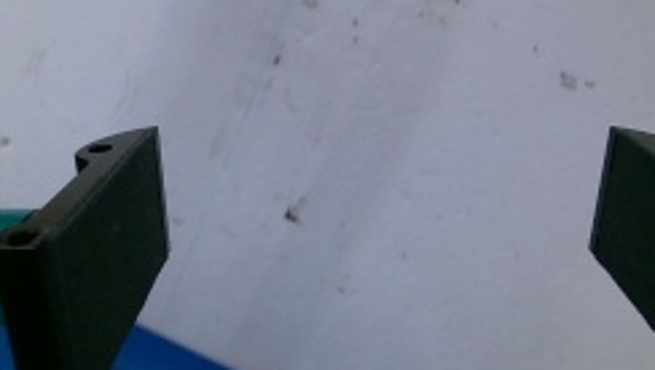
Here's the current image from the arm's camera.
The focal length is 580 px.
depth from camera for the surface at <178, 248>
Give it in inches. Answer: 11.5 in.
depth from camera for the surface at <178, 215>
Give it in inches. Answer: 11.4 in.
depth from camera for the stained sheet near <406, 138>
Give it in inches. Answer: 10.8 in.
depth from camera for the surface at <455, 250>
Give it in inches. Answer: 10.9 in.
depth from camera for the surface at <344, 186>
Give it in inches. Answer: 11.0 in.
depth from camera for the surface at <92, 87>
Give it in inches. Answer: 11.5 in.
